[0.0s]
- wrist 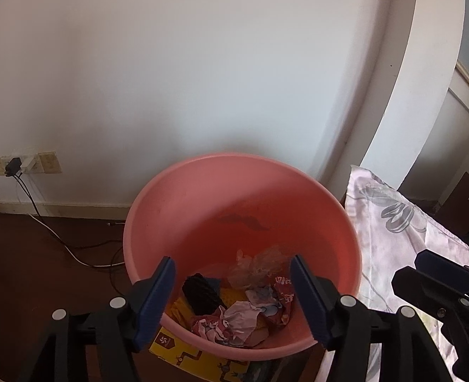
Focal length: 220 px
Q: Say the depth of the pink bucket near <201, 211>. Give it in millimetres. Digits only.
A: 297
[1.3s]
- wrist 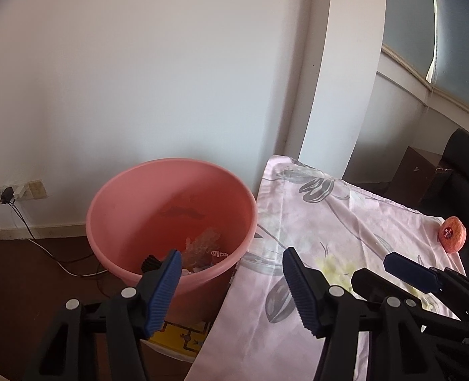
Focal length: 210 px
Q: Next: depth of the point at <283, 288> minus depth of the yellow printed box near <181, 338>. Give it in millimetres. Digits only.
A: -96
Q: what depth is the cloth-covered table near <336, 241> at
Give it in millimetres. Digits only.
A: 275
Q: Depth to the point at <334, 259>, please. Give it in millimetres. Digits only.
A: 246
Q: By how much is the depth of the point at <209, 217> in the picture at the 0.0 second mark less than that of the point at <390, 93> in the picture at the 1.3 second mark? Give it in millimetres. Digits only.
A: 557
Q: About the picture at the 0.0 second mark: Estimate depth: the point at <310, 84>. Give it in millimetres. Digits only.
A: 528
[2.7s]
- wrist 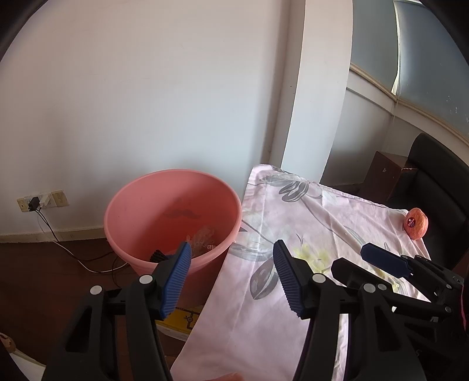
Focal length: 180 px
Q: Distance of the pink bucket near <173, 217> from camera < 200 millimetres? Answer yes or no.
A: No
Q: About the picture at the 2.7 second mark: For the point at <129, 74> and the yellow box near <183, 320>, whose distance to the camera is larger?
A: point at <129, 74>
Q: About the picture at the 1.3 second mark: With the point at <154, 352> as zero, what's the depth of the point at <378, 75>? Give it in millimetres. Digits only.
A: 313
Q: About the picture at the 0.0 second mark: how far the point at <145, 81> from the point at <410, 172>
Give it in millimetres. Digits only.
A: 1348
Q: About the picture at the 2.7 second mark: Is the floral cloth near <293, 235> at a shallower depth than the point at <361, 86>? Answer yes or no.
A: Yes
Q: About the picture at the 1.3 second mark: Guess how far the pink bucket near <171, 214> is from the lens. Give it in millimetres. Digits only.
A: 385
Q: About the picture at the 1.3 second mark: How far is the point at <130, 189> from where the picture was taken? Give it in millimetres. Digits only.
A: 308
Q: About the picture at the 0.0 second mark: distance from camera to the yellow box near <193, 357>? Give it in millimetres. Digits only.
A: 270
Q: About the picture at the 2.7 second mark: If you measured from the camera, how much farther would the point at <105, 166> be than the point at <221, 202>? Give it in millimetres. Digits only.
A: 247
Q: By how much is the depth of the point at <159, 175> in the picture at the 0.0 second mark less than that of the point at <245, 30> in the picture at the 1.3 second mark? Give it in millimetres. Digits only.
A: 265
